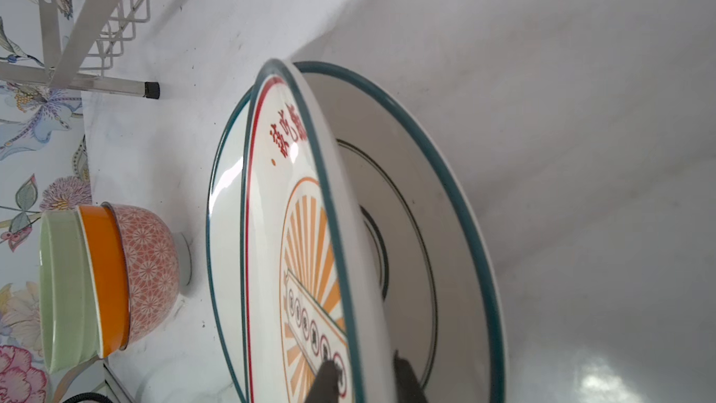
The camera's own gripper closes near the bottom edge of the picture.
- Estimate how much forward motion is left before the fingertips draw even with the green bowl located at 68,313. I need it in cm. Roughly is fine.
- 11 centimeters.
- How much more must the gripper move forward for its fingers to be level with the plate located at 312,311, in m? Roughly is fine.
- 0.05 meters.
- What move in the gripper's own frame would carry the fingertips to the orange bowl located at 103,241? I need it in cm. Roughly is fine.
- Left 19 centimeters, then down 7 centimeters, then forward 15 centimeters.
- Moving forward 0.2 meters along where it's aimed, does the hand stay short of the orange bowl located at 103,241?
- No.
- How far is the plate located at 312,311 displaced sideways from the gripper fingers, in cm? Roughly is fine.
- Left 2 centimeters.
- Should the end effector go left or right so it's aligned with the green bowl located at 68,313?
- Left.
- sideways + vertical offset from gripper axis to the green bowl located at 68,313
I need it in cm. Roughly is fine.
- Left 19 centimeters, then down 10 centimeters.
